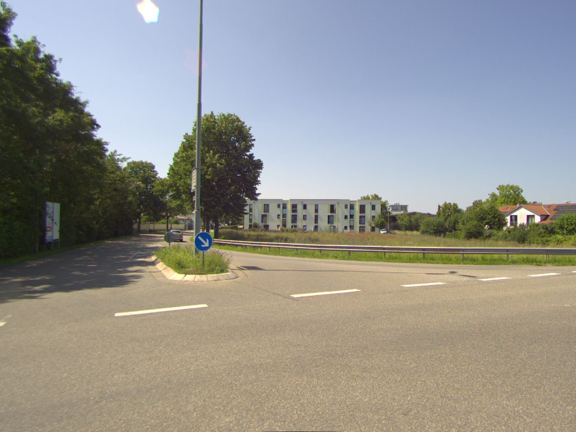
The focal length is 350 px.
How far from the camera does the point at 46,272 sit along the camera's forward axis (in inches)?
466

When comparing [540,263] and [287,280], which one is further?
[540,263]

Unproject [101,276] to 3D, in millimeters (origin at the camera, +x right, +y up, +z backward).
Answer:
(-5470, -1720, -10650)

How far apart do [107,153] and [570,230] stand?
61449 millimetres

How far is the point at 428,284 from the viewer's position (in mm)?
8970

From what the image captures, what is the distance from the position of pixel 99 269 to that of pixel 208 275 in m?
4.62

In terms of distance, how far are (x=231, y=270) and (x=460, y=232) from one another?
201 feet

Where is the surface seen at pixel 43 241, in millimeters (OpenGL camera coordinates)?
(-16894, -1696, -25205)

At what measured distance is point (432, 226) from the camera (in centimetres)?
7101

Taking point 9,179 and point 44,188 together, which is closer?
point 9,179

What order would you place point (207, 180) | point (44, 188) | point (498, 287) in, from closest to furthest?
point (498, 287)
point (44, 188)
point (207, 180)

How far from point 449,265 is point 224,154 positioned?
31.0 metres

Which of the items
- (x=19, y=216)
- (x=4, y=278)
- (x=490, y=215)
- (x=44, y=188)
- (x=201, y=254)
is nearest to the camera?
(x=4, y=278)

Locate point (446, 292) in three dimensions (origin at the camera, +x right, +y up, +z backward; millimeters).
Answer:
(3614, -1667, -7924)

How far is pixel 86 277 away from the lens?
1043 centimetres

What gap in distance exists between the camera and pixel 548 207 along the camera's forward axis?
6361cm

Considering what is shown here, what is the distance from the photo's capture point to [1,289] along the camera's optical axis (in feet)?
28.2

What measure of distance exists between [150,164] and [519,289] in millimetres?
75282

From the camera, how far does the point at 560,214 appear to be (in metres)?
49.9

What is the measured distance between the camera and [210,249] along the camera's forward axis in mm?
15633

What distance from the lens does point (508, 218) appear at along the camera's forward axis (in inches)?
2653

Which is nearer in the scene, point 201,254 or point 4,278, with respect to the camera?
point 4,278

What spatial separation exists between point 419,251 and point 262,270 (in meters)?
9.51
